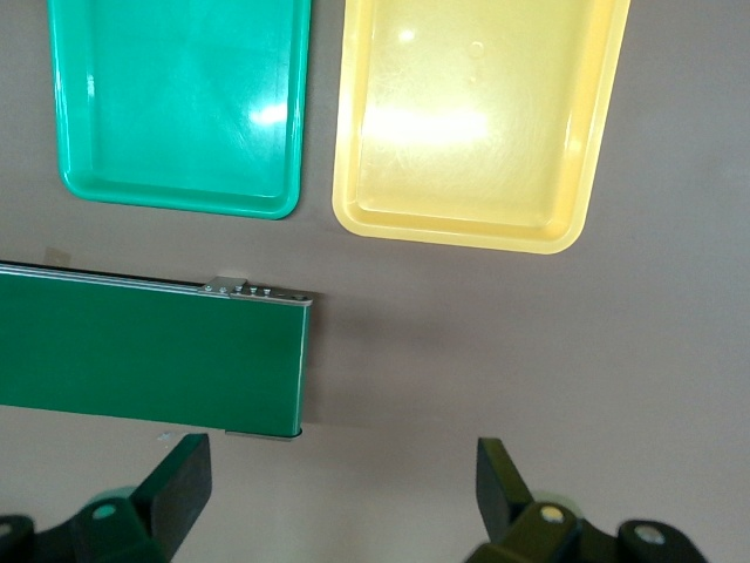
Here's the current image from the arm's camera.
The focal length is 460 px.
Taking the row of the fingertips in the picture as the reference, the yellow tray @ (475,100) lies above it.
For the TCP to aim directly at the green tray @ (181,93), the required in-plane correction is 8 inches to the left and 9 inches up.
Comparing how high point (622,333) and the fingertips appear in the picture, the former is higher.
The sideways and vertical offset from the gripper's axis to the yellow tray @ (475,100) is 5 inches to the right and 8 inches up.
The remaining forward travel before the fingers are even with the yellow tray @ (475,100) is 13 inches.
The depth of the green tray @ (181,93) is 19 inches.
